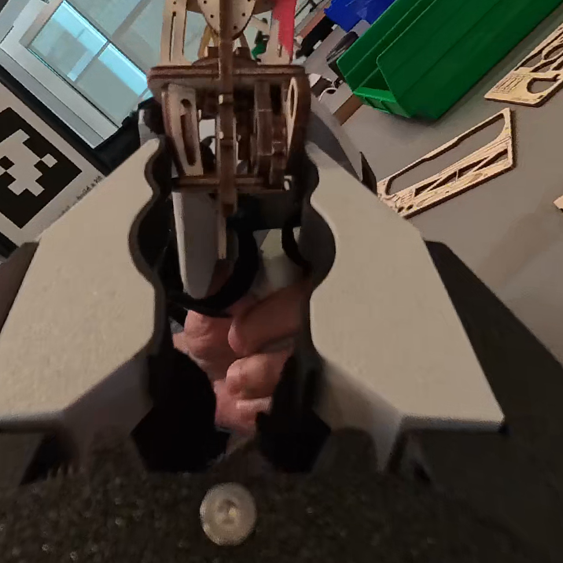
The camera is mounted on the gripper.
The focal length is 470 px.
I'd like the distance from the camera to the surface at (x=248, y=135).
13.1 cm.
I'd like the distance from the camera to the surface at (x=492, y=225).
34.2 cm.
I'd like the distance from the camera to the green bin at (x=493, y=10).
46.3 cm.
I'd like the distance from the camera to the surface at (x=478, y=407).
7.1 cm.
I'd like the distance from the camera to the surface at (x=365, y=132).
68.2 cm.
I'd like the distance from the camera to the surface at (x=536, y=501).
6.3 cm.
